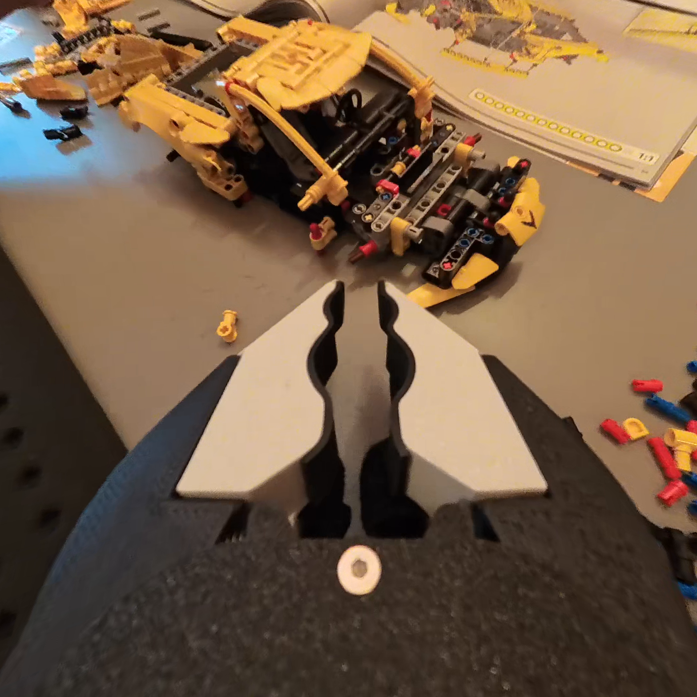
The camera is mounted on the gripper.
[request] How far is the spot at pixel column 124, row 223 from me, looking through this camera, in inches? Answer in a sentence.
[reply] The distance from the camera to the spot at pixel column 124, row 223 is 9.4 inches.
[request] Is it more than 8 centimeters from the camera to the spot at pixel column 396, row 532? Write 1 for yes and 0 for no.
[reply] 1
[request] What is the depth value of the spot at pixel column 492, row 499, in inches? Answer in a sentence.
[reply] The spot at pixel column 492, row 499 sits 2.5 inches from the camera.
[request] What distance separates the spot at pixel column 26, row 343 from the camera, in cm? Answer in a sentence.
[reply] From where the picture was taken, the spot at pixel column 26, row 343 is about 19.2 centimeters away.
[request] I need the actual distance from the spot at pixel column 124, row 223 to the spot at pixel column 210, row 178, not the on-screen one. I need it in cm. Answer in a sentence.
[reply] Measured point to point, the spot at pixel column 124, row 223 and the spot at pixel column 210, row 178 are 6.8 centimeters apart.
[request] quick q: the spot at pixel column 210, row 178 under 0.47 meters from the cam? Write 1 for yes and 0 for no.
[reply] 1
